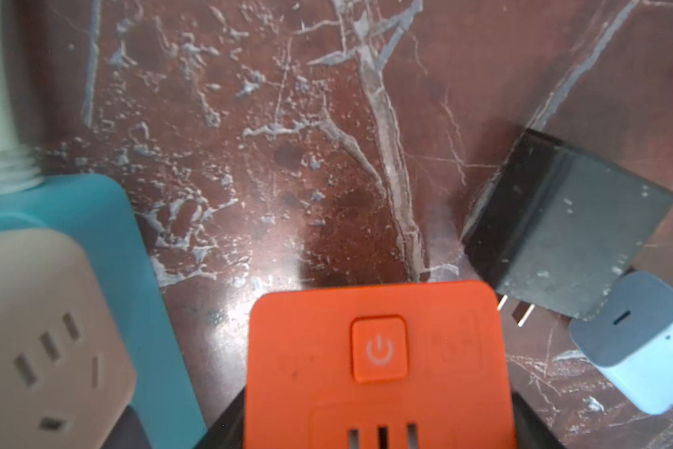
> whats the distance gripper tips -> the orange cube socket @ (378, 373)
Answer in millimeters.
29 mm
